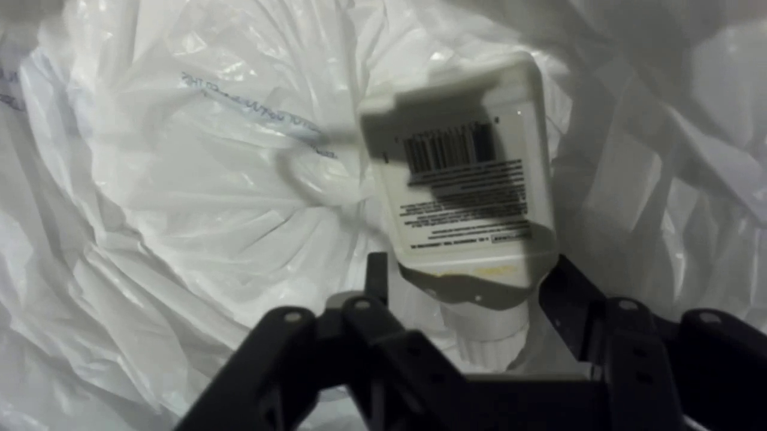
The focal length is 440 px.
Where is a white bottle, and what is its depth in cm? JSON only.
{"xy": [453, 126], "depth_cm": 12.4}
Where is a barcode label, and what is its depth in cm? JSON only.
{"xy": [443, 148], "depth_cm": 12.8}
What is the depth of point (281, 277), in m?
0.209
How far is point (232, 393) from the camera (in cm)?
8.8
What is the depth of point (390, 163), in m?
0.133
